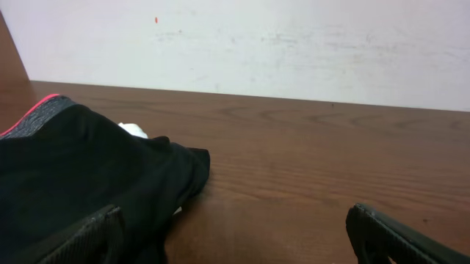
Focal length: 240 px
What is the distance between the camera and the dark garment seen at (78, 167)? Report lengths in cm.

About 21.6 centimetres.

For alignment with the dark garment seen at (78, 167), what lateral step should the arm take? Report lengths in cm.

Best guess: 14.4 centimetres left.

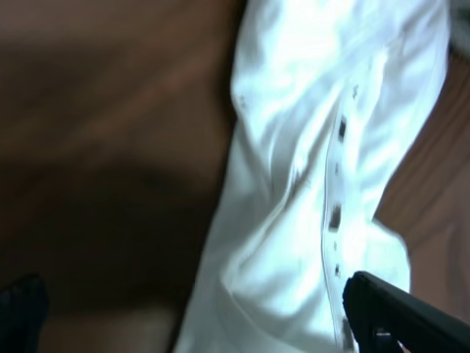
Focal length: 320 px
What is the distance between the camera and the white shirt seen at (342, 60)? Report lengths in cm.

About 20.2 centimetres.

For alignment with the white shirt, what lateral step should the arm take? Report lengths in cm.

Best guess: 9.3 centimetres right.

